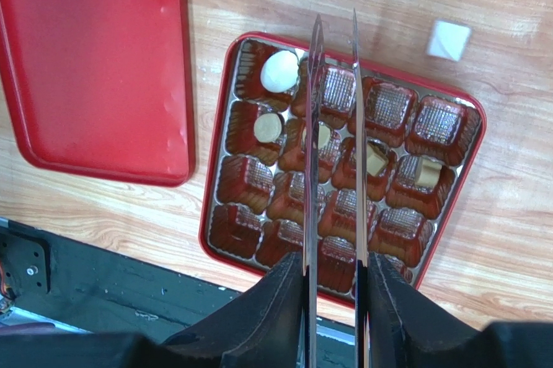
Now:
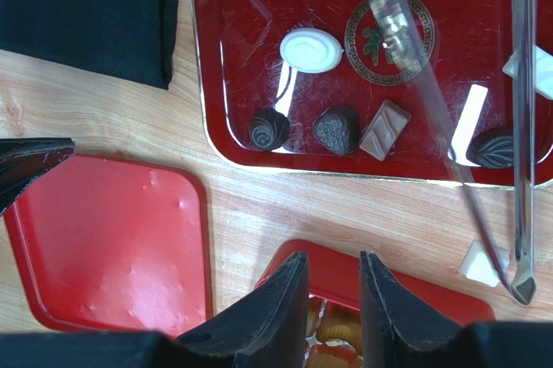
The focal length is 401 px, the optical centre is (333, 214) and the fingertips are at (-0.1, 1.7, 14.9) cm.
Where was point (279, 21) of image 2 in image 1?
out of view
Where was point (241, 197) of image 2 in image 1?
out of view
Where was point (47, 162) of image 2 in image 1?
out of view
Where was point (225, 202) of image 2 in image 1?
out of view
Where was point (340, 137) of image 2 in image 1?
out of view
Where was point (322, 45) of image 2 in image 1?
out of view
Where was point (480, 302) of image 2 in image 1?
[460, 93]
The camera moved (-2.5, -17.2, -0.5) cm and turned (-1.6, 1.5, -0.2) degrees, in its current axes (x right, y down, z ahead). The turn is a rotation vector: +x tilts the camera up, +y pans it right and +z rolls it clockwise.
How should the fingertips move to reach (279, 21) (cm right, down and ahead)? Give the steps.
Same point in image 1: out of view, so can't triangulate
Depth ≈ 25.5 cm
Right of the camera = (x - centre x) × depth / focal length = (279 - 333) × 25.5 / 401 = -3.4 cm
Down from the camera = (y - centre y) × depth / focal length = (21 - 214) × 25.5 / 401 = -12.3 cm
Offset = (right, down, depth) - fingertips = (-3.4, -12.3, 25.5) - (-0.1, 1.7, 14.9) = (-3.3, -14.0, 10.6) cm
Between the fingers? no
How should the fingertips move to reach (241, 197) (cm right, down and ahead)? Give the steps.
Same point in image 1: out of view, so can't triangulate
Depth ≈ 31.2 cm
Right of the camera = (x - centre x) × depth / focal length = (241 - 333) × 31.2 / 401 = -7.2 cm
Down from the camera = (y - centre y) × depth / focal length = (197 - 214) × 31.2 / 401 = -1.3 cm
Offset = (right, down, depth) - fingertips = (-7.2, -1.3, 31.2) - (-0.1, 1.7, 14.9) = (-7.1, -3.0, 16.3) cm
Between the fingers? no
